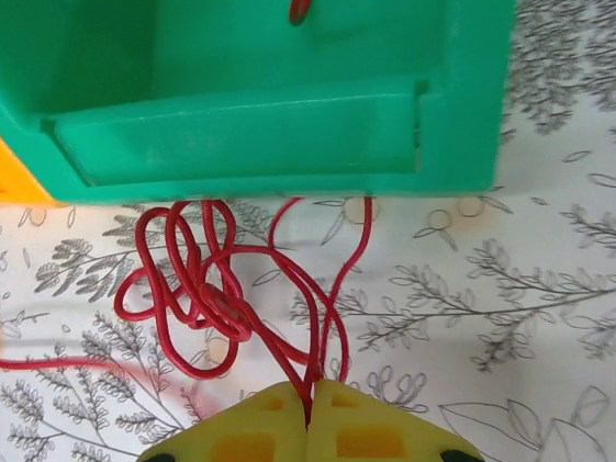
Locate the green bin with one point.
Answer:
276,131
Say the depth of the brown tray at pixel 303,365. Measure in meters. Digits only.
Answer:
No brown tray visible
